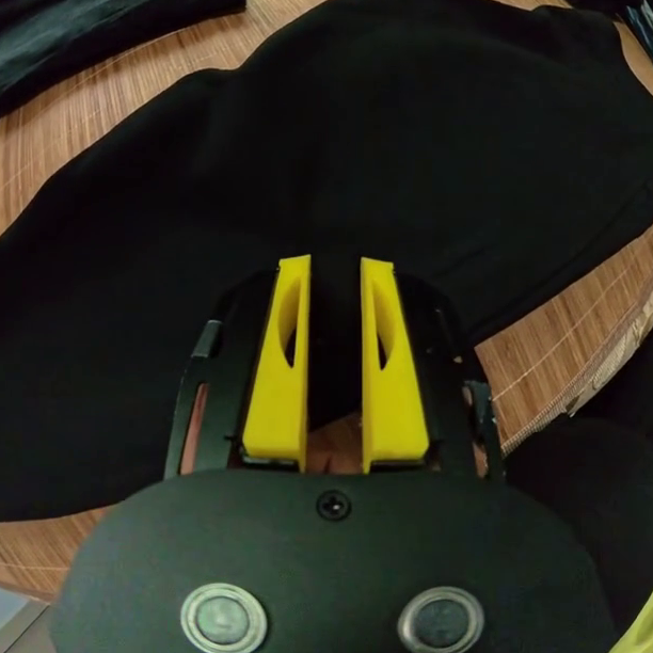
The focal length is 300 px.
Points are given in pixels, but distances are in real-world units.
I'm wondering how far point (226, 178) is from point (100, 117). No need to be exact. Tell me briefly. Between point (100, 117) and point (226, 178), the distance is 16 cm.
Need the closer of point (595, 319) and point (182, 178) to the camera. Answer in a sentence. Of the two, point (595, 319) and point (182, 178), the one nearest the camera is point (182, 178).
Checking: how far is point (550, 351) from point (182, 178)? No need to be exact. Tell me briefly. distance from point (550, 351) to point (182, 178) is roughly 32 cm
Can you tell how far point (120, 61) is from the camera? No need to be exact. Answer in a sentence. In this image, the depth of point (120, 61) is roughly 18 cm.
